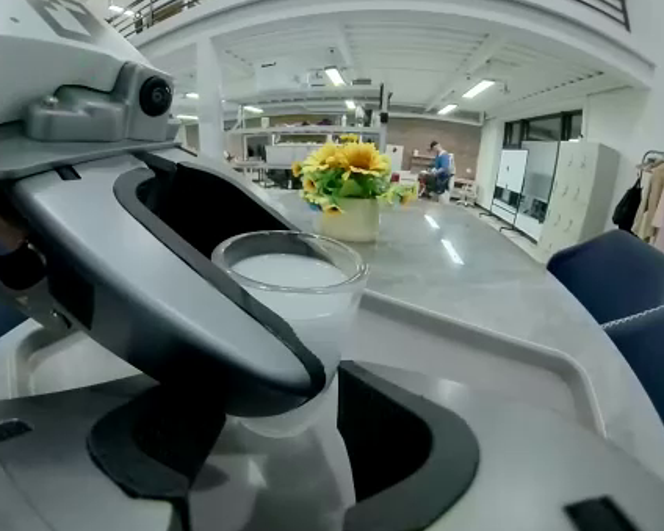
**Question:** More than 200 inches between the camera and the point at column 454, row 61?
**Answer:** nope

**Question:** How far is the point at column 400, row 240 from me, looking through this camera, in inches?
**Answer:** Roughly 18.1 inches.

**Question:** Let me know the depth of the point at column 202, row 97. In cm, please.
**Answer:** Depth: 221.0 centimetres.

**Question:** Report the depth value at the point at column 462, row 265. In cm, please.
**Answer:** It's about 37.3 centimetres away.

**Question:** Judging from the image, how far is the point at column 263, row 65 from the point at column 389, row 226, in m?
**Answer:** roughly 2.582 metres

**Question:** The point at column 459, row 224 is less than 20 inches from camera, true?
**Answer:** nope

